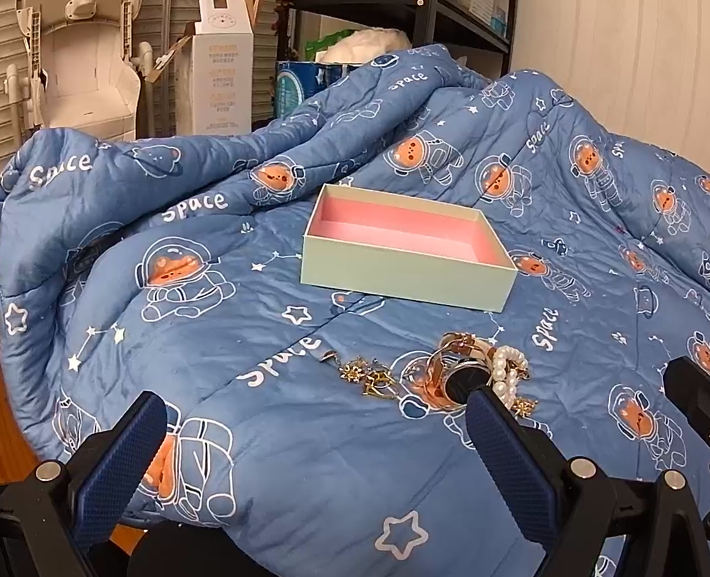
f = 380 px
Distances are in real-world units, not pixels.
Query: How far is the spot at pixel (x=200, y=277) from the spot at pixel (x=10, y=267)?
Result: about 18.2cm
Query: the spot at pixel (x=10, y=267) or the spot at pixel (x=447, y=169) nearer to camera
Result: the spot at pixel (x=10, y=267)
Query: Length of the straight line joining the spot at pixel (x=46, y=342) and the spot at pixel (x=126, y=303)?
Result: about 10.0cm
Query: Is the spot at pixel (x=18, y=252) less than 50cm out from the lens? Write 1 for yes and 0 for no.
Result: 1
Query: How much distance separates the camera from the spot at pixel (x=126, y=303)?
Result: about 26.9cm
